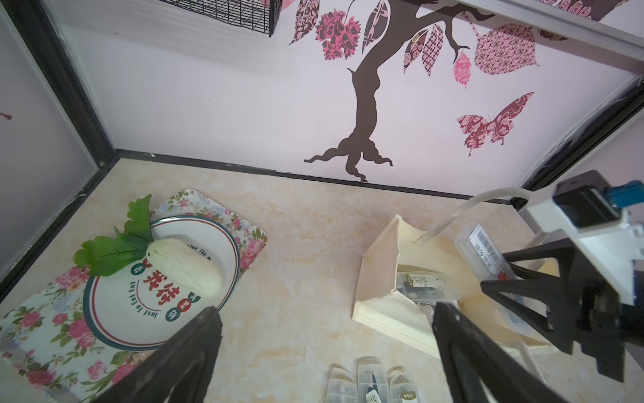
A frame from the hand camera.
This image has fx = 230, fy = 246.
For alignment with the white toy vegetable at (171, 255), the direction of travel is left.
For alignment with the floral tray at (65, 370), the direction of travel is left.
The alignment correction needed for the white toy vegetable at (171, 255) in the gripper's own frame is 23 centimeters to the left and 14 centimeters down.
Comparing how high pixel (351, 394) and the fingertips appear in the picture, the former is lower.
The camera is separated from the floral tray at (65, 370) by 27 centimeters.
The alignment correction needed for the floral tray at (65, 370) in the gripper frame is 31 centimeters to the left and 21 centimeters down.
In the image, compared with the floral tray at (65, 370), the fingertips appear higher.
